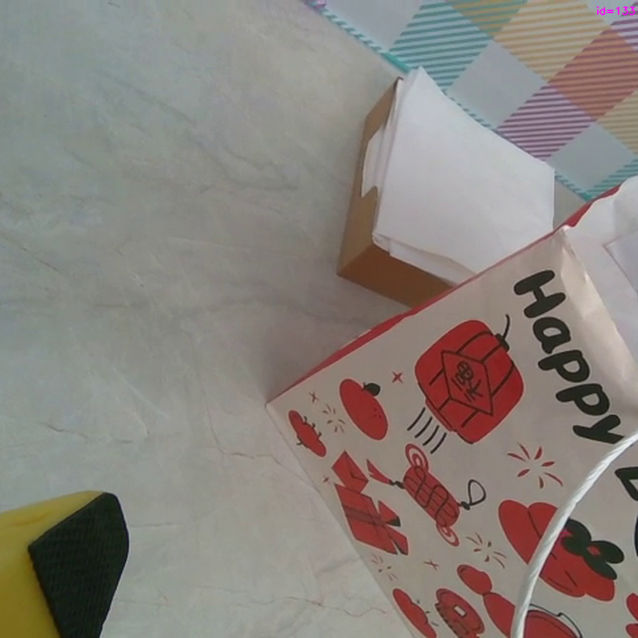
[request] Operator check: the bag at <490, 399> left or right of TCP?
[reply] Right.
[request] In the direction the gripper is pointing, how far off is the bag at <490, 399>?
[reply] 11 cm.
